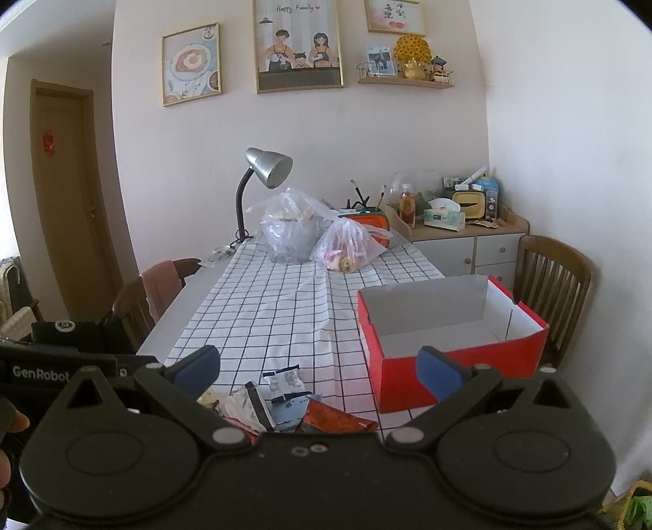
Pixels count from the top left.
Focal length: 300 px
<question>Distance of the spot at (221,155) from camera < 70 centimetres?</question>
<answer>nope</answer>
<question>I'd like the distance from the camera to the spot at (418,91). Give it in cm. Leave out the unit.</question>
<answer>117.2</answer>
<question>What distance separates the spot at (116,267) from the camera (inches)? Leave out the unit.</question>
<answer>94.9</answer>
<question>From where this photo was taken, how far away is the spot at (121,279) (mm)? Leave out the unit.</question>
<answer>2549</answer>
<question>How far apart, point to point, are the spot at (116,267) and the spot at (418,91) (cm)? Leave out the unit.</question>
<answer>280.6</answer>
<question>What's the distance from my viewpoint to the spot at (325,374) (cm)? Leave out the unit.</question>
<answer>50.3</answer>
